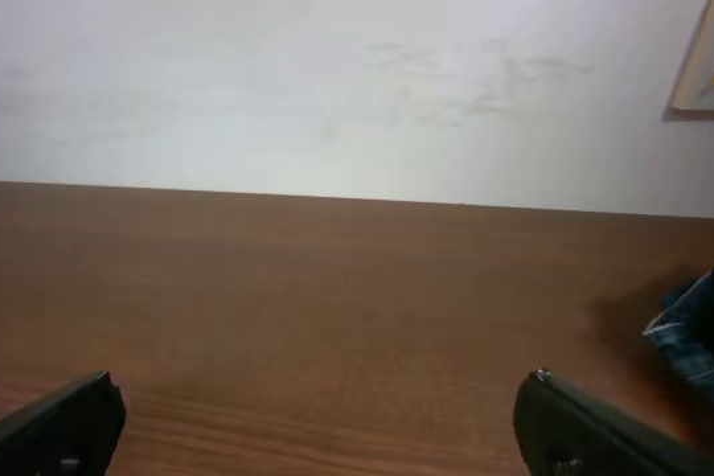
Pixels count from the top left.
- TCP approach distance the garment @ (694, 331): 7 inches
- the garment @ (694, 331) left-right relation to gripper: right
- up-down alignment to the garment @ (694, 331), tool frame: down by 5 inches
